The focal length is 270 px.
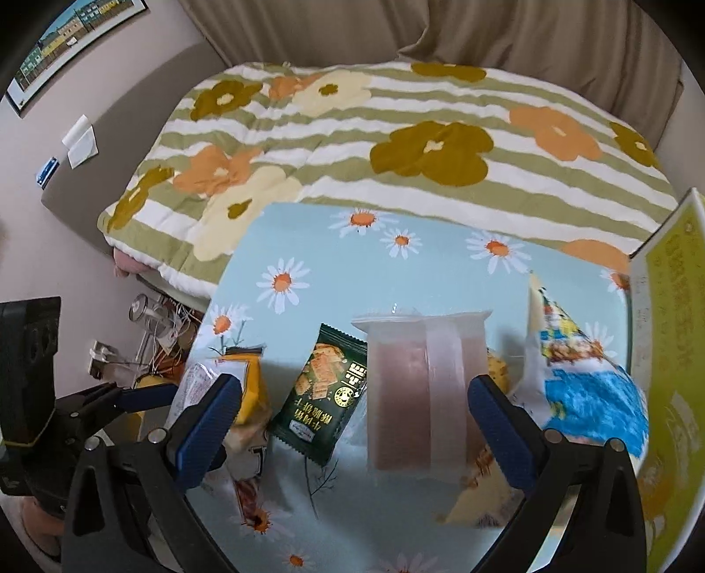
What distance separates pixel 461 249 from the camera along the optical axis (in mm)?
215

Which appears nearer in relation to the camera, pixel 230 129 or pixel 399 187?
pixel 399 187

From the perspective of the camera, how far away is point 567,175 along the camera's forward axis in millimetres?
401

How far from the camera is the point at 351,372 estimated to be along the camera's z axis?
185 millimetres

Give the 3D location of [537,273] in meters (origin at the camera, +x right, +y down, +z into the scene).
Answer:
(0.155, -0.024, 0.190)

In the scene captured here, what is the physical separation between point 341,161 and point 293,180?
11.3cm

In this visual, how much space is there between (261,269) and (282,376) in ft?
0.358

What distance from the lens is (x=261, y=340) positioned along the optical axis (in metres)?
0.227

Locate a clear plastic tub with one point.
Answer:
(419, 388)

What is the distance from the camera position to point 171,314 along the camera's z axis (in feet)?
3.045

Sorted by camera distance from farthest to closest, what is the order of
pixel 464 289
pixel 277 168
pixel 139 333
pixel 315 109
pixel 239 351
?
pixel 139 333, pixel 315 109, pixel 277 168, pixel 239 351, pixel 464 289

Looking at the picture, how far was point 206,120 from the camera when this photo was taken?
0.689 metres

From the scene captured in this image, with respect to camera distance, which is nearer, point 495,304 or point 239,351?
point 495,304

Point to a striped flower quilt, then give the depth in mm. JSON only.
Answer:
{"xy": [397, 132], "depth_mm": 538}

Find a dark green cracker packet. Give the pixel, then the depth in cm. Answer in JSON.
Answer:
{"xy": [324, 392], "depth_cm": 18.6}

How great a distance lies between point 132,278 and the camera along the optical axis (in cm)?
87.0

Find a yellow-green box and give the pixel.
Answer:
(666, 353)

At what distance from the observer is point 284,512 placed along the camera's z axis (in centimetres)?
16.5

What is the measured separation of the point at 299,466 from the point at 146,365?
111.2 cm

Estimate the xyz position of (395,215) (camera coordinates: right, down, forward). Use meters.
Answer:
(0.041, -0.082, 0.249)

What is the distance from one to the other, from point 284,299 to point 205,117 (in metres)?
0.929
